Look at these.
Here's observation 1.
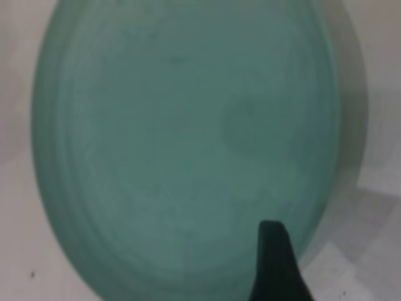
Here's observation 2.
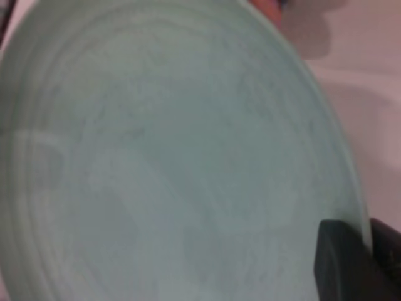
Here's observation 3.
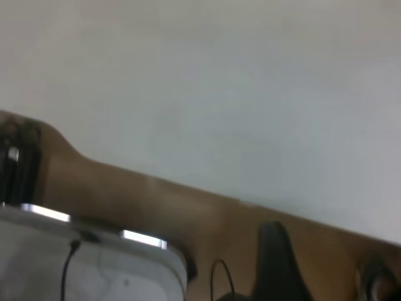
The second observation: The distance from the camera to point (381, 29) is 27cm.
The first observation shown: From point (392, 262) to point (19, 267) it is 28cm.
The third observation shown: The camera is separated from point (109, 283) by 37cm.
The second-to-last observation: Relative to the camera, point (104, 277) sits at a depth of 19cm.
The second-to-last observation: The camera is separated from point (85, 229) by 20cm.
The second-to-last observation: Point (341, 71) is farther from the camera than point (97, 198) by 9cm.
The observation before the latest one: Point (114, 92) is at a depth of 18cm.
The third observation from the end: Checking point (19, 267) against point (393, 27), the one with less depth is point (393, 27).
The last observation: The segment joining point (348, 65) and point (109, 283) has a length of 33cm.
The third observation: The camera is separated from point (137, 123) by 40cm.
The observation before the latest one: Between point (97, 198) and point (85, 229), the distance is 2cm.
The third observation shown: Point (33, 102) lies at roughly 40cm from the camera.
